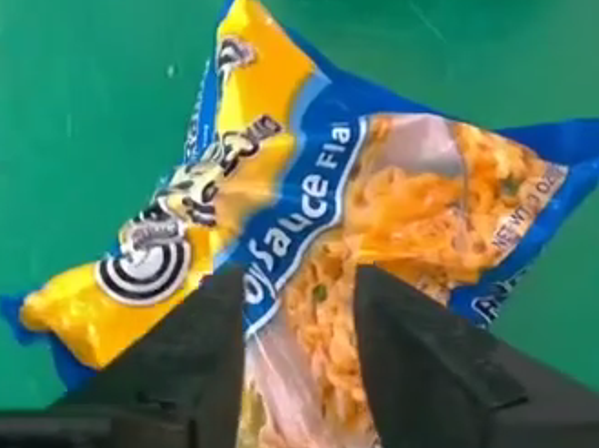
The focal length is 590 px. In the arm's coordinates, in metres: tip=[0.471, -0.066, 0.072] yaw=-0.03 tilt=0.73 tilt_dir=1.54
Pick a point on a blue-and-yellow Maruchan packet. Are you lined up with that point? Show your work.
Blue-and-yellow Maruchan packet: pixel (261, 199)
Where the gripper would land, going straight down: (291, 315)
Gap right in the image ≈ -0.007 m
Gap up in the image ≈ 0.028 m
Image right, in the arm's axes = (cos(yaw), sin(yaw)) = (cos(-0.03), sin(-0.03)) = (1.000, -0.030)
Image up, in the arm's axes = (-sin(yaw), cos(yaw)) = (0.030, 1.000)
Move = gap right × image right + gap up × image up = -0.007 × (1.000, -0.030) + 0.028 × (0.030, 1.000) = (-0.006, 0.028) m
New position = tip + move = (0.471, -0.066) + (-0.006, 0.028) = (0.465, -0.038) m
Distance to move = √((-0.006)² + 0.028²) = 0.029 m
Lined up (within 0.02 m)? 0.029 ≥ 0.02, so no
